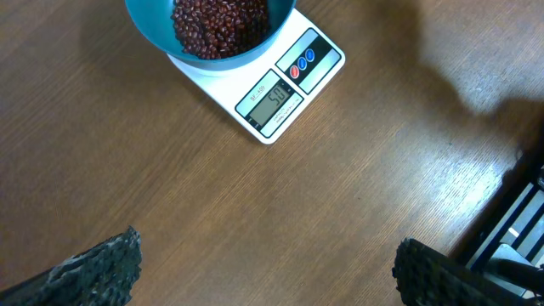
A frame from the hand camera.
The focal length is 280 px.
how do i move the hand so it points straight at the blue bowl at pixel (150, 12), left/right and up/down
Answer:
Left: 12.8 centimeters / up: 7.9 centimeters
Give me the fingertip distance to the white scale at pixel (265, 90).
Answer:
About 26.1 centimeters
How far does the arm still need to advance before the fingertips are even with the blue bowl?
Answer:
About 25.1 centimeters
